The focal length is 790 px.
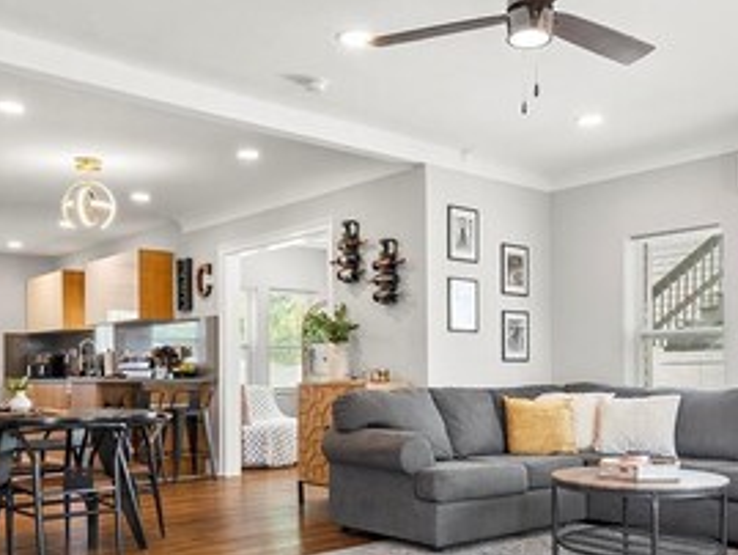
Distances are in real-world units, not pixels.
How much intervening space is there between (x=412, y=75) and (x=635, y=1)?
1.33m

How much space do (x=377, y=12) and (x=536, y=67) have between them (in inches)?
43.5

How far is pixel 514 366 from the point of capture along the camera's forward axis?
6.37m

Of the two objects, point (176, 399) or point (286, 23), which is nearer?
point (286, 23)

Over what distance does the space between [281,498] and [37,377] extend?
19.5 feet

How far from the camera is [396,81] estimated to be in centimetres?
465

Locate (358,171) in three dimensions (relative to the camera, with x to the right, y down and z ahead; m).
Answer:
(-0.08, -0.80, 6.42)

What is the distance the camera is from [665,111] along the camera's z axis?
5091 millimetres

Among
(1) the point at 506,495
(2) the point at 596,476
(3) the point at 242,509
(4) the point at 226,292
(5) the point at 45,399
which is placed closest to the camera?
(2) the point at 596,476

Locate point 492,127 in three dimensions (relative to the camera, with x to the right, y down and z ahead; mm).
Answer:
(843, -985, 5509)

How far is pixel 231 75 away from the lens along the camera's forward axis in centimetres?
454

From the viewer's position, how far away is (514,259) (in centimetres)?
647

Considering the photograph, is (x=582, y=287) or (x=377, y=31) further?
(x=582, y=287)

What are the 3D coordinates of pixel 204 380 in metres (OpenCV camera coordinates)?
(-1.62, 1.04, 7.81)

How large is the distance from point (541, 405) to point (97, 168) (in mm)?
4003

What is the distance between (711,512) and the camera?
4.24m

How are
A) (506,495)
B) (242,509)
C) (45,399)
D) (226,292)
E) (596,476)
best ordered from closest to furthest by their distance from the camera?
(596,476)
(506,495)
(242,509)
(226,292)
(45,399)

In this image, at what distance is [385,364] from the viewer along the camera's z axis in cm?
612

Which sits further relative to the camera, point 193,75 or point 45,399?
point 45,399

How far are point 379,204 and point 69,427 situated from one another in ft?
9.91

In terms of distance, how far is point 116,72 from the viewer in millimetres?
4292

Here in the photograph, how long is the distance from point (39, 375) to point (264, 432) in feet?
13.8

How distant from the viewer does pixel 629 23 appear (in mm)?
3823
